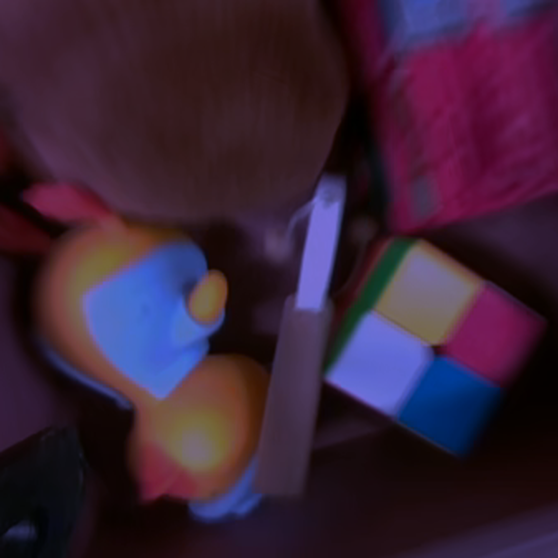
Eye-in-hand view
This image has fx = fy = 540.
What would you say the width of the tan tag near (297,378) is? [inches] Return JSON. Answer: {"result_in": 0.6}
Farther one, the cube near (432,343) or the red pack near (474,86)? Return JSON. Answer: {"result": "cube"}
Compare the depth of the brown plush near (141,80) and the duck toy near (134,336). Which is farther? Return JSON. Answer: {"result": "duck toy"}
